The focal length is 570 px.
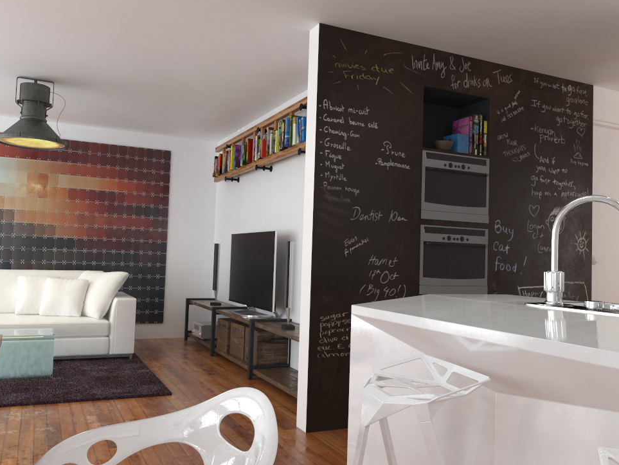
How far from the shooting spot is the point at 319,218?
11.5ft

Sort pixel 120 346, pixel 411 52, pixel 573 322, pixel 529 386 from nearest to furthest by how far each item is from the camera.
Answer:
1. pixel 529 386
2. pixel 573 322
3. pixel 411 52
4. pixel 120 346

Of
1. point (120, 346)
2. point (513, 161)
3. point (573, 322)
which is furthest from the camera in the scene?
point (120, 346)

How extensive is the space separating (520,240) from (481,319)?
2.70m

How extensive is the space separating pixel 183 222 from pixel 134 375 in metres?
2.74

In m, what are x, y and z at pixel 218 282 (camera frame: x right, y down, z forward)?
(-1.12, 0.61, 7.03)

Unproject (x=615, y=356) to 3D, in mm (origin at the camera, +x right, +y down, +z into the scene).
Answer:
(644, 261, 1211)

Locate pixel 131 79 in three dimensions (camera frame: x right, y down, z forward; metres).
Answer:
(-1.51, -1.30, 4.80)

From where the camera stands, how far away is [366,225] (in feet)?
11.9

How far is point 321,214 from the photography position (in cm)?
351

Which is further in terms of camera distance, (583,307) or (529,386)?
(583,307)

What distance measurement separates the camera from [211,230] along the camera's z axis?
7.30 m

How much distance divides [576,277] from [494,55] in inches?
71.7

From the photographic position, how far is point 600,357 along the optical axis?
1.24 metres

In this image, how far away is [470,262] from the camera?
157 inches

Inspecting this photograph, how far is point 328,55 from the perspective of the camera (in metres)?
3.55

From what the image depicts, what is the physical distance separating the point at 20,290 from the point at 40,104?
1842 millimetres

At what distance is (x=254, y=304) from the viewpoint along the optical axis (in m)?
5.30

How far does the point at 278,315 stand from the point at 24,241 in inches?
126

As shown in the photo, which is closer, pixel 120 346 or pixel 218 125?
pixel 120 346

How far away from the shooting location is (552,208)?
4363mm

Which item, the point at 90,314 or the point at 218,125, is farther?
the point at 218,125

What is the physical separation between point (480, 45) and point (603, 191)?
1.84 meters
